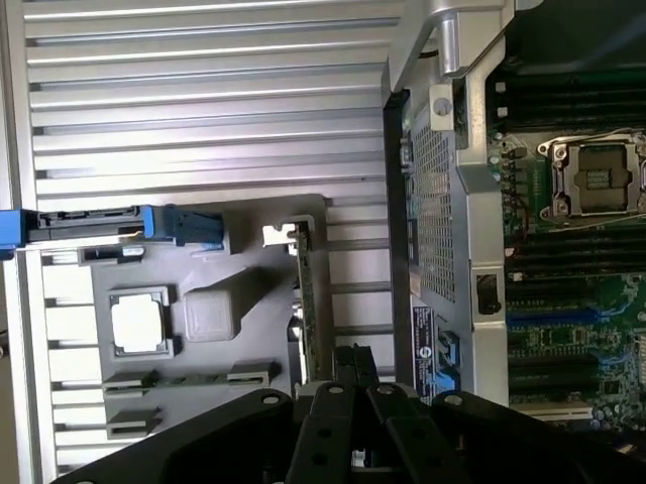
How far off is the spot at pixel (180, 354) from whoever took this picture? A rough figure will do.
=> The camera is 361 millimeters from the spot at pixel (180, 354).
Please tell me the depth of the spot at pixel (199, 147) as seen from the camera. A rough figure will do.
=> 362 millimeters or so.
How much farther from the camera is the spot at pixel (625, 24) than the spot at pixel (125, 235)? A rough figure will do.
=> It's 45 millimeters deeper.
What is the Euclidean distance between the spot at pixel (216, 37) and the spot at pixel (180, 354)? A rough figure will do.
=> 290 millimeters
